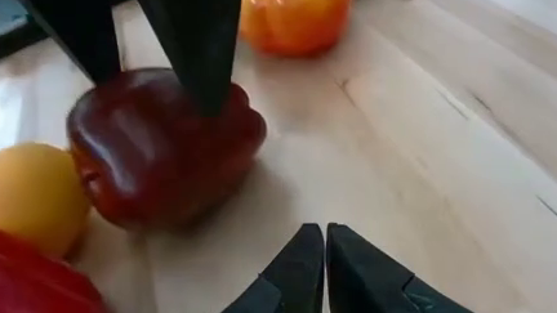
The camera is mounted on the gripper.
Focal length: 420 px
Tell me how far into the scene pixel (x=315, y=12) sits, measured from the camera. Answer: 247 millimetres
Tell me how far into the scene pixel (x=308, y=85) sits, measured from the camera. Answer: 260 millimetres
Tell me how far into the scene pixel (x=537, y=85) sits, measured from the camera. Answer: 208 millimetres
